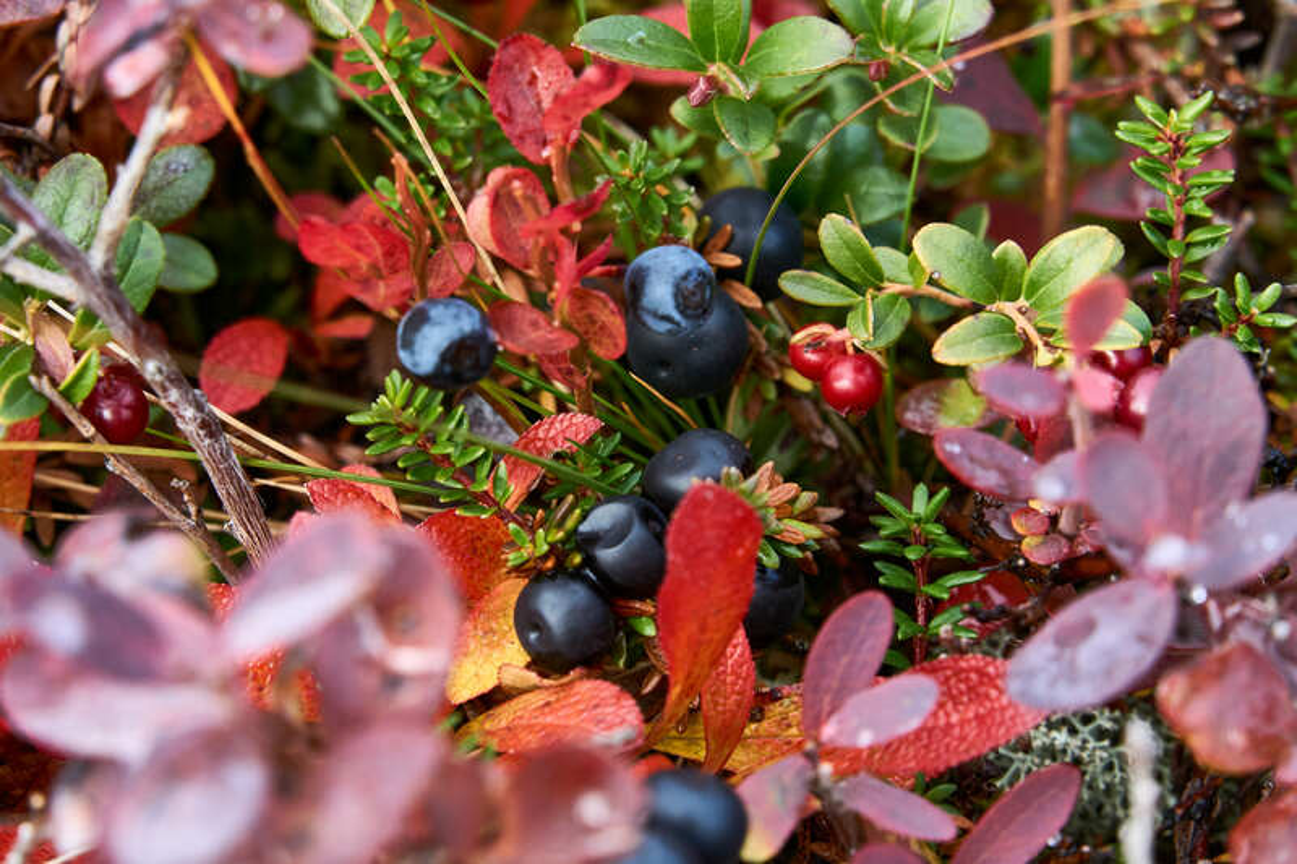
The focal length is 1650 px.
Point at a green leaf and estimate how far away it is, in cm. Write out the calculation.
Location: (639, 42)
Endpoints: (579, 29), (706, 62)
Size in the image = √((706 - 579)² + (62 - 29)²) = 131 px
Physical size ≈ 1.2 cm
Distance from the camera = focal length · physical size / size in the image = 1650 · 1.2 / 131 = 15.1 cm
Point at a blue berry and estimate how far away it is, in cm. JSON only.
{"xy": [446, 342], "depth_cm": 12.6}
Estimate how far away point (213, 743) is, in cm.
9.7
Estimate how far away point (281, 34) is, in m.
0.108
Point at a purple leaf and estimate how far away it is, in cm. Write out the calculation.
Location: (1207, 432)
Endpoints: (1195, 535), (1211, 337)
Size in the image = √((1211 - 1195)² + (535 - 337)²) = 199 px
Physical size ≈ 1.4 cm
Distance from the camera = focal length · physical size / size in the image = 1650 · 1.4 / 199 = 11.6 cm
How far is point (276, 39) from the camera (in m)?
0.108
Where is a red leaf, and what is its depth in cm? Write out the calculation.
Location: (702, 590)
Endpoints: (660, 736), (725, 490)
Size in the image = √((725 - 660)² + (736 - 490)²) = 254 px
Physical size ≈ 1.9 cm
Distance from the camera = focal length · physical size / size in the image = 1650 · 1.9 / 254 = 12.3 cm
